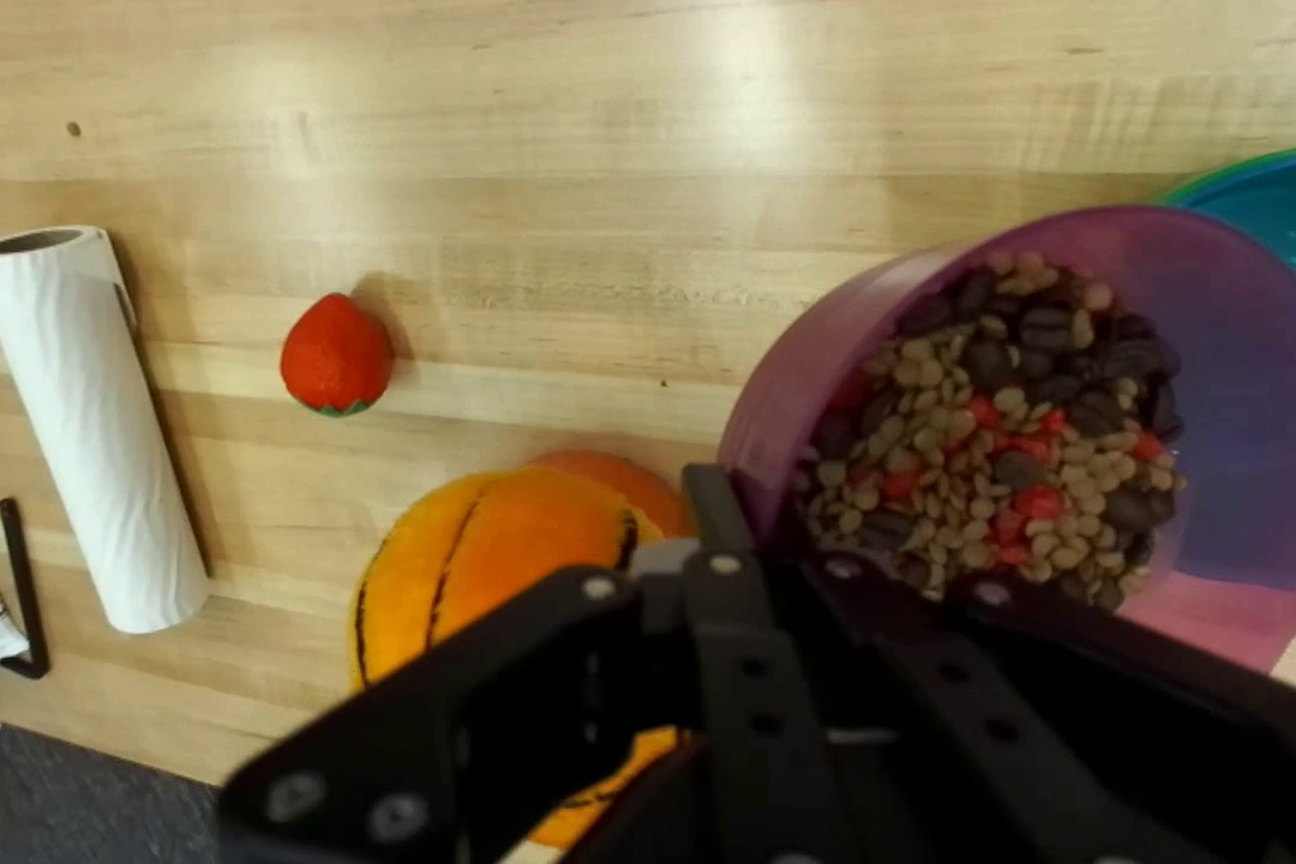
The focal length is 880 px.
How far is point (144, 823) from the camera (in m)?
2.778
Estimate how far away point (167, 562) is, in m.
0.458
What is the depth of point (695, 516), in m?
0.150
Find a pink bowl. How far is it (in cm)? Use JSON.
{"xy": [1245, 547], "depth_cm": 18.0}
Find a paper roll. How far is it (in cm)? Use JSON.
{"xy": [45, 271], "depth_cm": 38.0}
